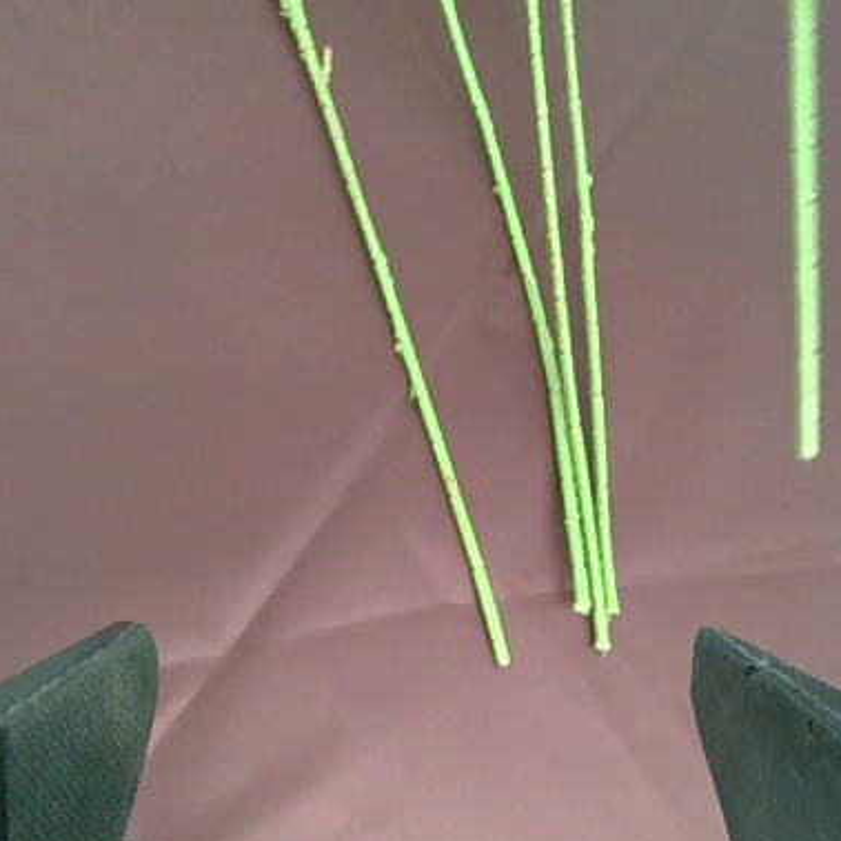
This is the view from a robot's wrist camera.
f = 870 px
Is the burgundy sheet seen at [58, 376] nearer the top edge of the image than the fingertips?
yes
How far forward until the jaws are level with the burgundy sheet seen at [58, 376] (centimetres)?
16.1 cm
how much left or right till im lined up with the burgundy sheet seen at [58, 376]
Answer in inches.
left 5.1 in
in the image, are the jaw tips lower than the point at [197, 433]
yes
